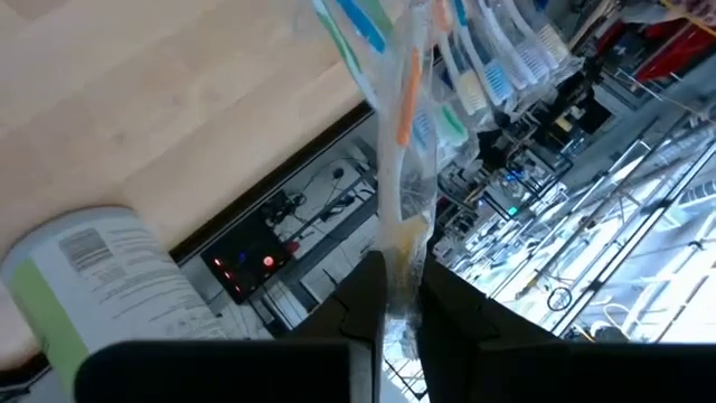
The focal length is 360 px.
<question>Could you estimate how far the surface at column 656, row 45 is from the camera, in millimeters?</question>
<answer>3736 millimeters.</answer>
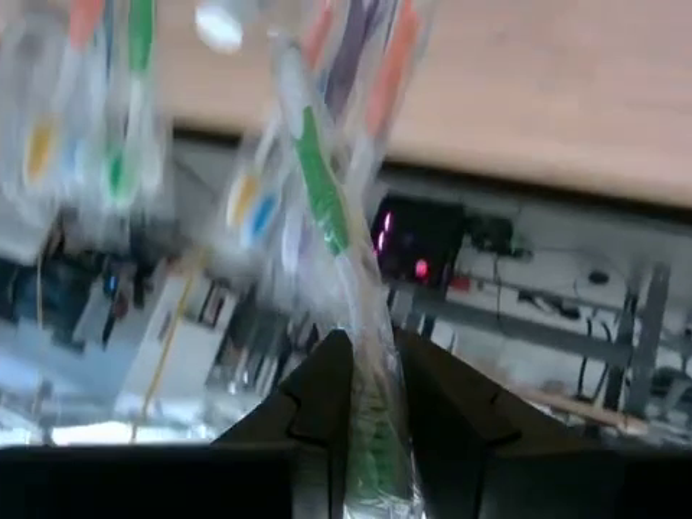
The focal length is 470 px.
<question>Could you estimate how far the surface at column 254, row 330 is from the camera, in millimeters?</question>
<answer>3878 millimeters.</answer>
